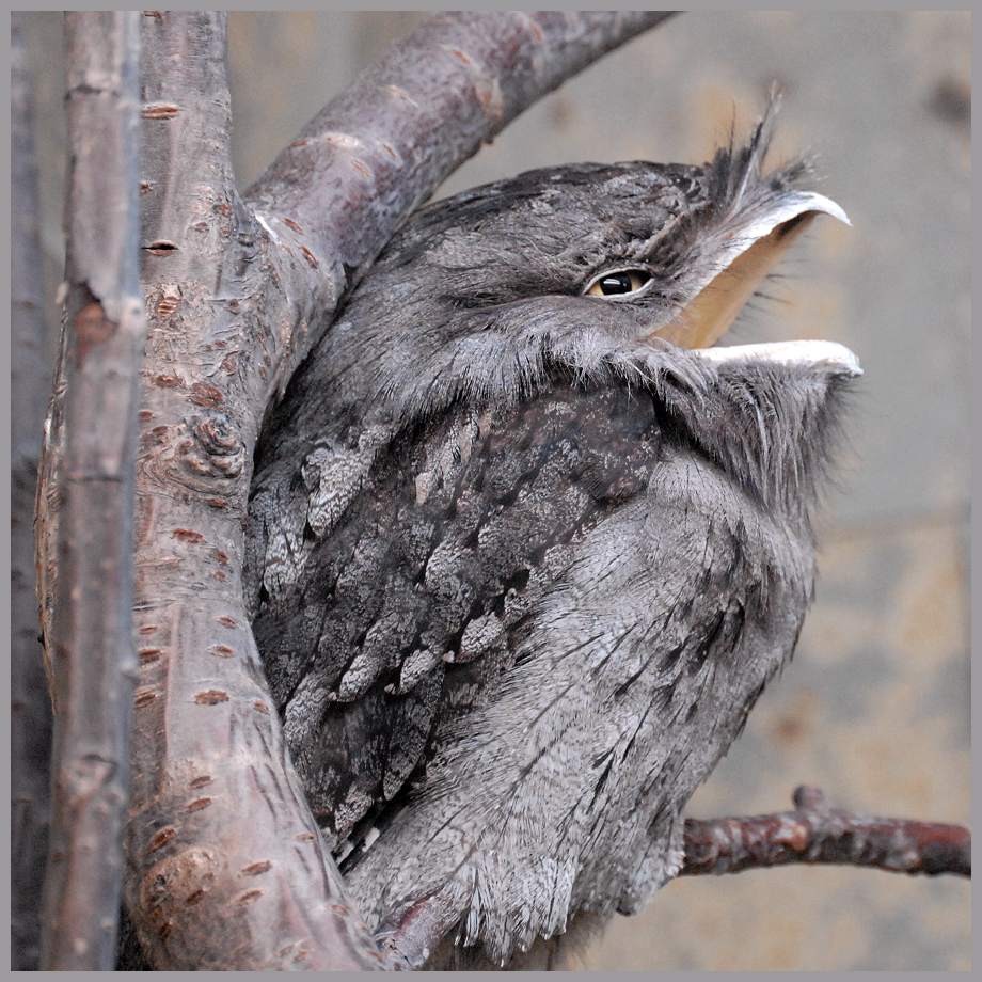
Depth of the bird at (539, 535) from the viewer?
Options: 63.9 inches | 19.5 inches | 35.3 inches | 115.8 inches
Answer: 19.5 inches
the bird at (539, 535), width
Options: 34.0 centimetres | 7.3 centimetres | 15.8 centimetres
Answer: 15.8 centimetres
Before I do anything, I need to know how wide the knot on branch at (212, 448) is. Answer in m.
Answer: 0.016 metres
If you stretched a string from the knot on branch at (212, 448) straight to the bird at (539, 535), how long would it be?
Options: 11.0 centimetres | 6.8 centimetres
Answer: 11.0 centimetres
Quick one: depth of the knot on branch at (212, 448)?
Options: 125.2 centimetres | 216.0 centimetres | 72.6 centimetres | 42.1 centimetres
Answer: 42.1 centimetres
